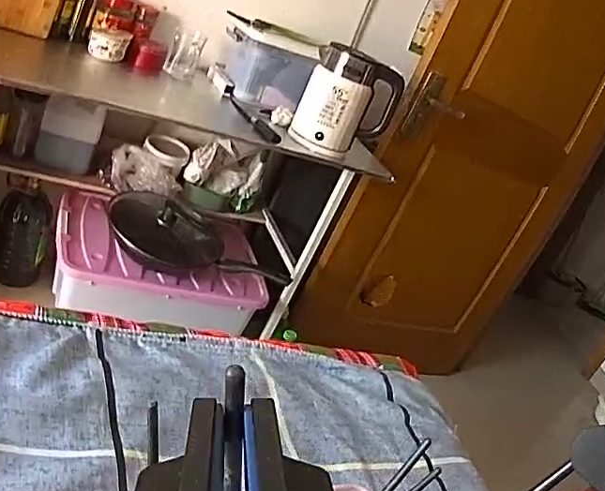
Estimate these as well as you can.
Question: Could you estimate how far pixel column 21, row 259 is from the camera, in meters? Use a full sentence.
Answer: The range from the camera to pixel column 21, row 259 is 1.480 m.

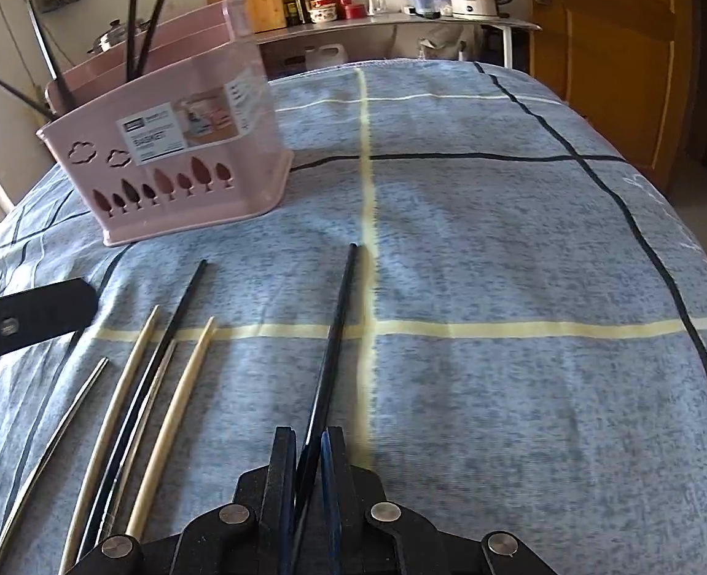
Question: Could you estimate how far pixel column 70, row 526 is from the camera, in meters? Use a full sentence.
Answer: The range from the camera to pixel column 70, row 526 is 0.099 m.

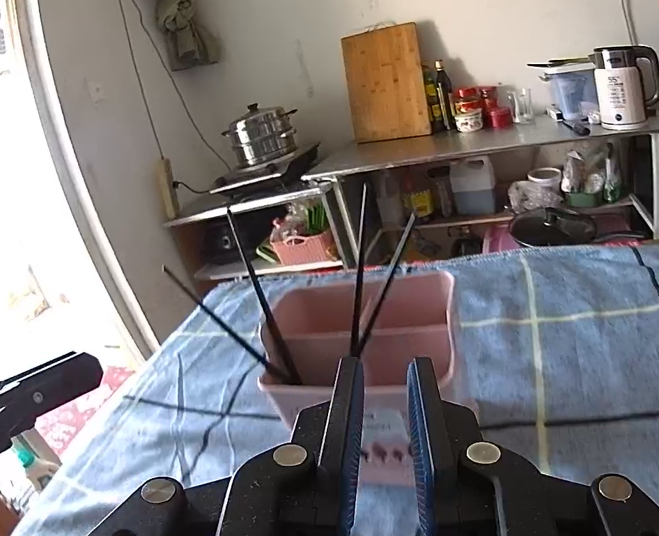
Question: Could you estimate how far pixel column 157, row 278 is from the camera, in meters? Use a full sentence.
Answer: The range from the camera to pixel column 157, row 278 is 1.596 m.

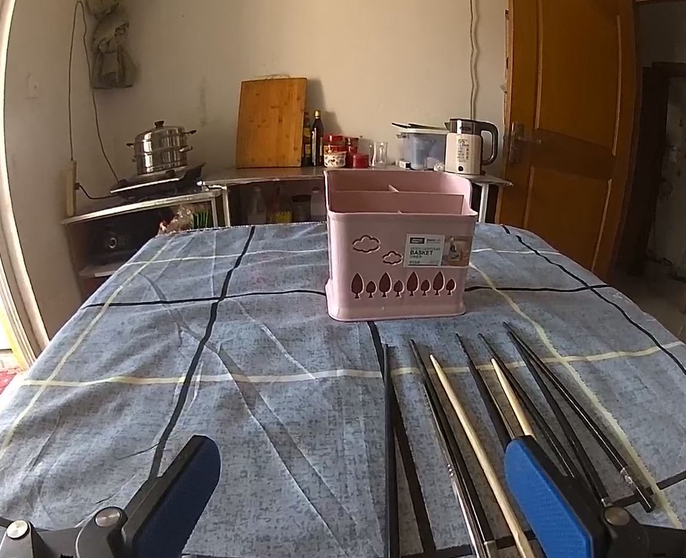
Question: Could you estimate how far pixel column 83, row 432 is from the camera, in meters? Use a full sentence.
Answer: The range from the camera to pixel column 83, row 432 is 0.211 m.

